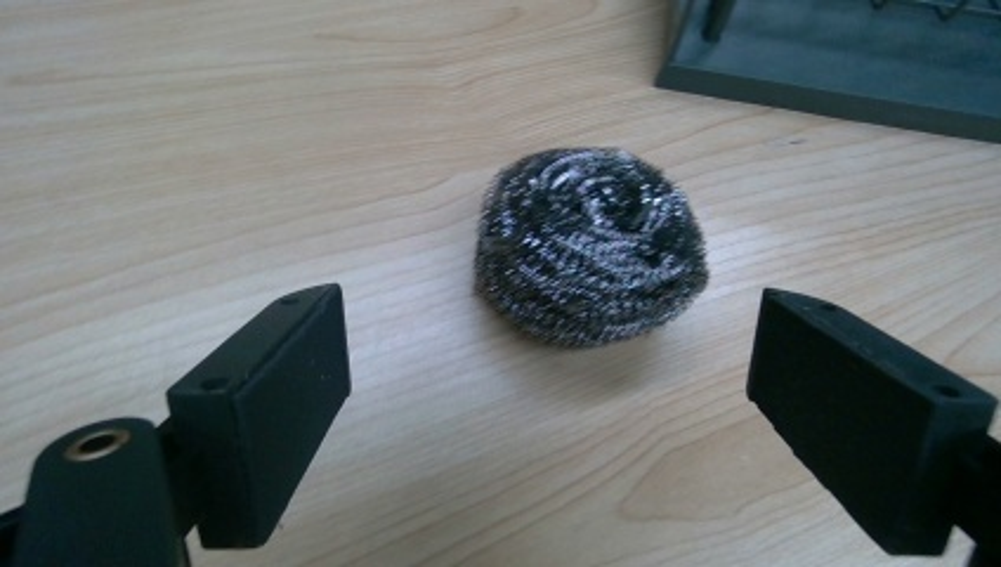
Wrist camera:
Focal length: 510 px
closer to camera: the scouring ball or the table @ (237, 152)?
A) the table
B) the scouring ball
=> B
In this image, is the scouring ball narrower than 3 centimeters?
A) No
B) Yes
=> A
